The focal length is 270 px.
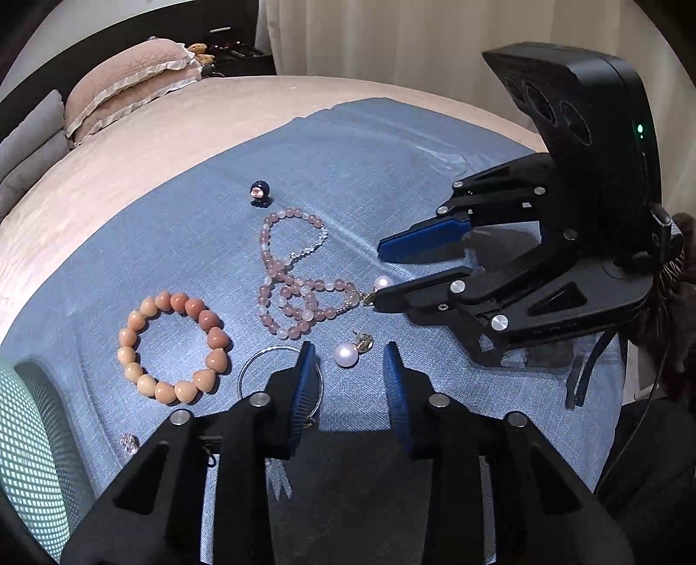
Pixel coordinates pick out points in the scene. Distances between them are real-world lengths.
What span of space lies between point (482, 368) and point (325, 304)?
0.295 ft

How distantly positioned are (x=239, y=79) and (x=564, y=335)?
1.05 metres

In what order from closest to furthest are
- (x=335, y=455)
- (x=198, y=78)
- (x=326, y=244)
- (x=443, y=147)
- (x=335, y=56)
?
(x=335, y=455) < (x=326, y=244) < (x=443, y=147) < (x=198, y=78) < (x=335, y=56)

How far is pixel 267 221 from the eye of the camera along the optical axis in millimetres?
178

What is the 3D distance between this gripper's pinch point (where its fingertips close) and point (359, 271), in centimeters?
5.0

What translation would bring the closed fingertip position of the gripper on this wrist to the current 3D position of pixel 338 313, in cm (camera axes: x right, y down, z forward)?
(-0.4, -1.8, 1.0)

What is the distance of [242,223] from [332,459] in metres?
0.16

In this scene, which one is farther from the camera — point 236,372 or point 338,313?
point 338,313

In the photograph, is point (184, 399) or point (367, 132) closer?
point (184, 399)

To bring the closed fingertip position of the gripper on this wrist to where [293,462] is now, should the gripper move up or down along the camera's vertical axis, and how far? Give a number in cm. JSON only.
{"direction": "down", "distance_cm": 4.3}

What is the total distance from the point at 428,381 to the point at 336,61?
1434mm

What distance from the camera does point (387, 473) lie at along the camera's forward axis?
0.304 feet

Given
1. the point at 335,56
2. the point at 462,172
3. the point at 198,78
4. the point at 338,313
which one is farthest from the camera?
the point at 335,56

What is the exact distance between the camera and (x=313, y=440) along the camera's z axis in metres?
0.10

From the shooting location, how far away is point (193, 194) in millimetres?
204

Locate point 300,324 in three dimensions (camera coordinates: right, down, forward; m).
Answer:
(-0.024, 0.021, 0.135)

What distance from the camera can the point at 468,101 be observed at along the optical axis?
766 mm

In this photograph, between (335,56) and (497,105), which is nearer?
(497,105)

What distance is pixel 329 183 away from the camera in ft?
0.69

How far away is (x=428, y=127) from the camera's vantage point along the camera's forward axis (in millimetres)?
308

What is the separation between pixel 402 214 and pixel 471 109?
47.5 centimetres

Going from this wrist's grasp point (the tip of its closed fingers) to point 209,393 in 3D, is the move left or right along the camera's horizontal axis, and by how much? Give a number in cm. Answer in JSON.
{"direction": "left", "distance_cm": 6.7}

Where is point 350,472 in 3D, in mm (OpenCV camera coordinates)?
(1, 81, 93)

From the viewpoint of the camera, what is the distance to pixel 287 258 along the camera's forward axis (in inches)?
6.36

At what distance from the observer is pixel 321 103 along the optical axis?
0.38 meters

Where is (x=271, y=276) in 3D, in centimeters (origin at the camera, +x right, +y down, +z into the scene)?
(-4.4, -0.3, 15.2)
